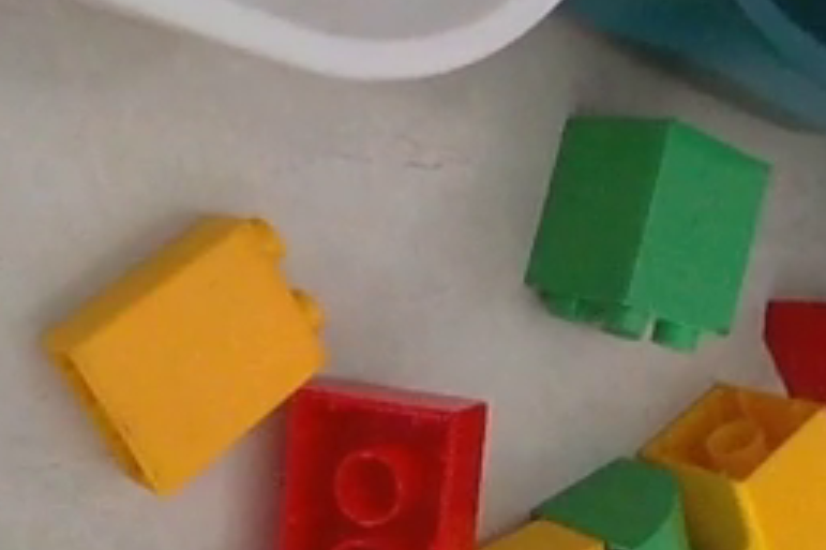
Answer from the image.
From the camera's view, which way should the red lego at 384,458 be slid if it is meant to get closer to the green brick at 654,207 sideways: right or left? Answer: Right.
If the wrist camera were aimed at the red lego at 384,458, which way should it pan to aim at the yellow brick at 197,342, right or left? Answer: Left.
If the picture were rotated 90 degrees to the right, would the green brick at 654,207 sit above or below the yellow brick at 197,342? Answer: Below.
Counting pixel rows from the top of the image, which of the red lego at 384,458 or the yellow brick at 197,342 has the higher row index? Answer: The red lego.
